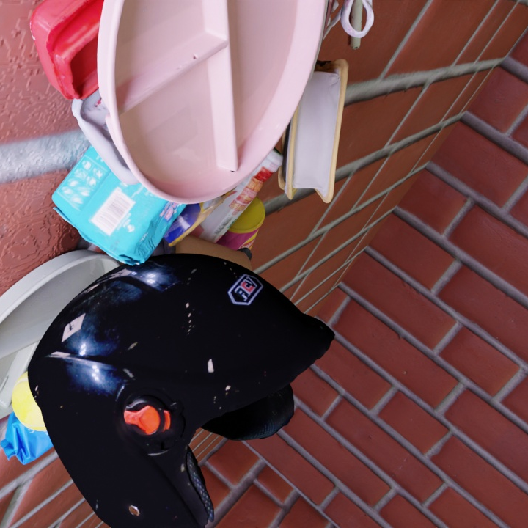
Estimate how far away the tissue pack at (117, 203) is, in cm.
55.8
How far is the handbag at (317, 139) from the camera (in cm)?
83.0
